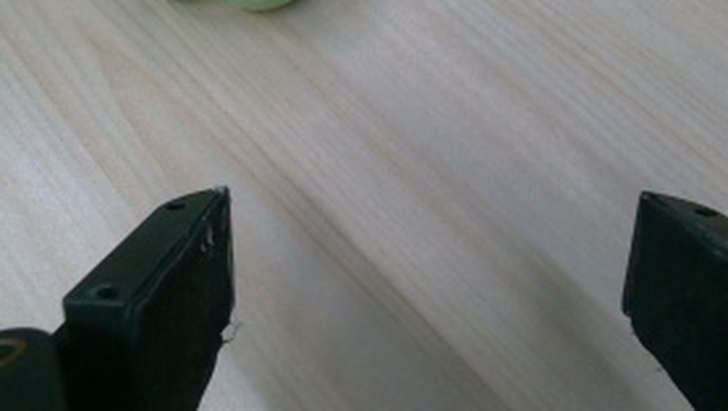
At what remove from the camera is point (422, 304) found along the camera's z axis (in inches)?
4.89

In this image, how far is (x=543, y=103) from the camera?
0.432 feet

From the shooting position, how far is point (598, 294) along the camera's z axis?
12.2 centimetres

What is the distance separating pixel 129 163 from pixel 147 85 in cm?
2.0

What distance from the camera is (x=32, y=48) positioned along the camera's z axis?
0.480ft

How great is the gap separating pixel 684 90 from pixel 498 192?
0.165ft

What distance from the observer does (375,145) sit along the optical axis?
0.436 ft

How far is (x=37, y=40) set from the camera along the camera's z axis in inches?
5.78

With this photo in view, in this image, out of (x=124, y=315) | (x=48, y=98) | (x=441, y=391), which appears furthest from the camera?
(x=48, y=98)

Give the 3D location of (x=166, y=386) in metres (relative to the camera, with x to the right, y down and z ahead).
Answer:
(-0.024, 0.022, 0.072)

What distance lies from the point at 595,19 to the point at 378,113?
5.8cm

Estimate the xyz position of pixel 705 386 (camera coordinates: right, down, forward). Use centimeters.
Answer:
(4.6, 2.4, 7.7)

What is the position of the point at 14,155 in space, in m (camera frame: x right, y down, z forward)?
(-0.086, -0.012, 0.140)

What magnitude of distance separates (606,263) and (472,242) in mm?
29

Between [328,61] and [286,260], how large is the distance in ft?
0.162

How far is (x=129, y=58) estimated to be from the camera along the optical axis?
0.470 ft

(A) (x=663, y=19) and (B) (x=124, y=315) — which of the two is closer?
(B) (x=124, y=315)

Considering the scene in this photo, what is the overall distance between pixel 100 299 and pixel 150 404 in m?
0.014

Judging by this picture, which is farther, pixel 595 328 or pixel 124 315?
pixel 595 328

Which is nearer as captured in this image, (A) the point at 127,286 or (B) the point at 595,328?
(A) the point at 127,286

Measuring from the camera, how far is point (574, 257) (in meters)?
0.123

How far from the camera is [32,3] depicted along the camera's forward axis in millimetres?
150

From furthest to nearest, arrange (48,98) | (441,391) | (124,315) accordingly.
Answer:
(48,98), (441,391), (124,315)
